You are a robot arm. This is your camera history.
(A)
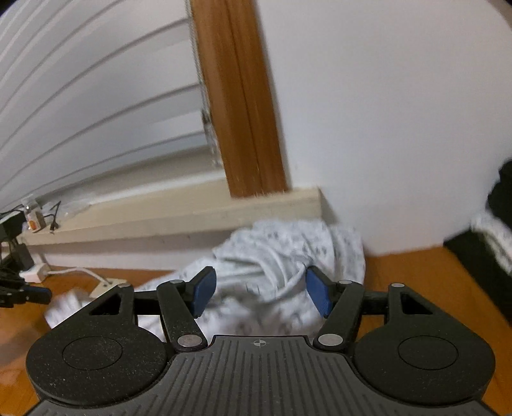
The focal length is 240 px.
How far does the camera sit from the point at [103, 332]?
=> Roughly 2.1 inches
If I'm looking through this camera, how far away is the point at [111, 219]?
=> Roughly 12.3 inches
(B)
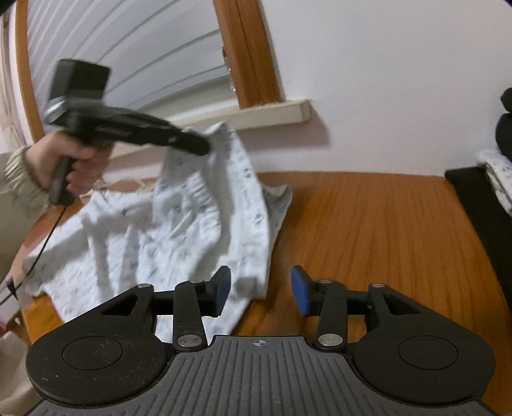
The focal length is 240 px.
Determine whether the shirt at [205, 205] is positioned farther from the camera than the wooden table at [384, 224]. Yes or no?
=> Yes
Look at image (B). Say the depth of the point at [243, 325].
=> Roughly 5.7 inches
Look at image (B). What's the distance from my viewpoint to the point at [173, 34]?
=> Roughly 14.7 inches
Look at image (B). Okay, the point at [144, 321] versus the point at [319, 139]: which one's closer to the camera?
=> The point at [144, 321]
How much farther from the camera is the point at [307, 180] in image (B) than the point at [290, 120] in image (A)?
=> 2.0 inches
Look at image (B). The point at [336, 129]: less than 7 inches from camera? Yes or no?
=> No
